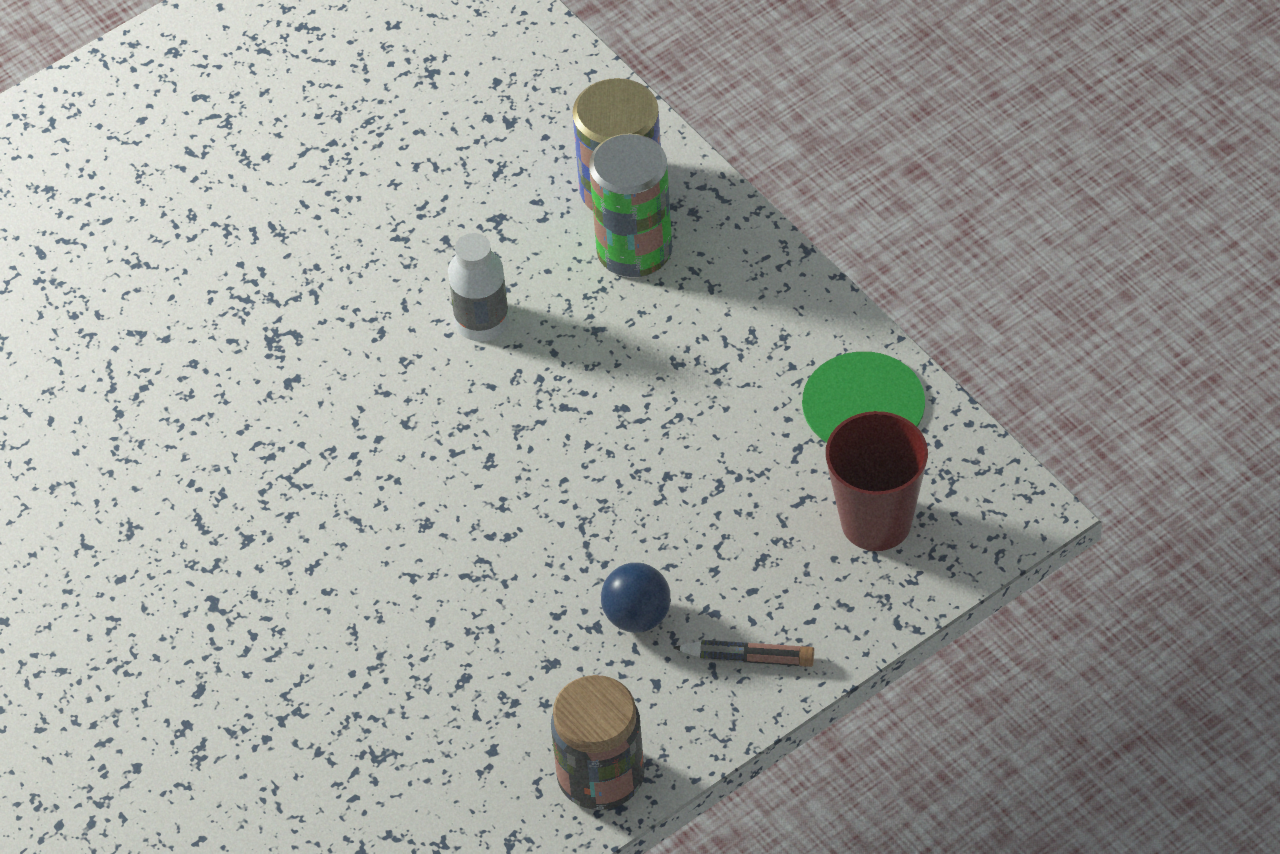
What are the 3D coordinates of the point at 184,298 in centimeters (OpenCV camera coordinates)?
(-39.5, -11.1, 347.3)

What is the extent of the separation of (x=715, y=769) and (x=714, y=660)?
102mm

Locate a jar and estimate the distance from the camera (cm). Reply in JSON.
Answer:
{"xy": [597, 742], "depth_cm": 307.2}

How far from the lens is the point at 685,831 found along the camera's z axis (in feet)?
13.494

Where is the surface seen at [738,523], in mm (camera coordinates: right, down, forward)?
(81, 80, 3307)

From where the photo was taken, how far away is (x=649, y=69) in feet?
15.506

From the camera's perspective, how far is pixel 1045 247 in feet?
14.902

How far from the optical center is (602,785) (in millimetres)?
3115

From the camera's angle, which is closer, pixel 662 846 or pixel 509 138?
pixel 509 138

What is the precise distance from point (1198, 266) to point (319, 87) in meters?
1.297

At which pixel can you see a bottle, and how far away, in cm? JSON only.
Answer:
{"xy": [478, 289], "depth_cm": 337.4}

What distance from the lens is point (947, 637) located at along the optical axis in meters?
3.251

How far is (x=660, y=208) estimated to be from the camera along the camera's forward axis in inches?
133.95

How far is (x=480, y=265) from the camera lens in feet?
11.030

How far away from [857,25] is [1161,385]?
630 mm

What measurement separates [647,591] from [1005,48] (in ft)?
5.494

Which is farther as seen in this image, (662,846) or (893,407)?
(662,846)

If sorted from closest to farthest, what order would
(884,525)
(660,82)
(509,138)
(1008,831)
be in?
(884,525)
(509,138)
(1008,831)
(660,82)

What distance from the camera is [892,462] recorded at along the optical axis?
10.764 ft
